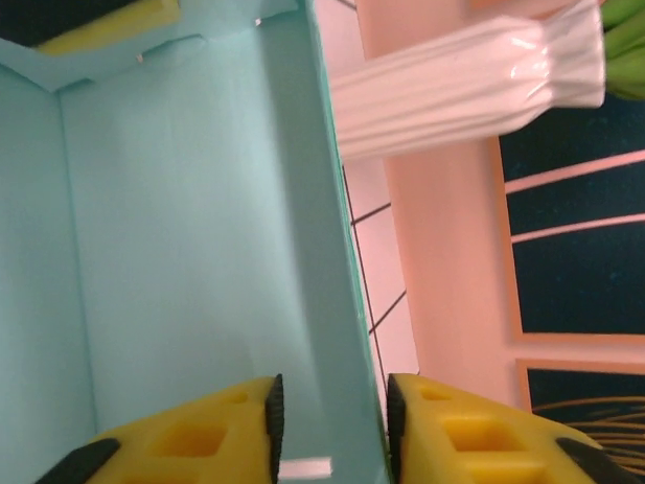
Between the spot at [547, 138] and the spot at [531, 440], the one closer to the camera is the spot at [531, 440].
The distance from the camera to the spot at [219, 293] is 5.3 inches.
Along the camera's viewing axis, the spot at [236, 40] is 5.3 inches out.
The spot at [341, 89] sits 9.5 inches from the camera.
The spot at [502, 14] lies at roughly 15.4 inches from the camera.
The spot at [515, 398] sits 18.7 inches from the camera.
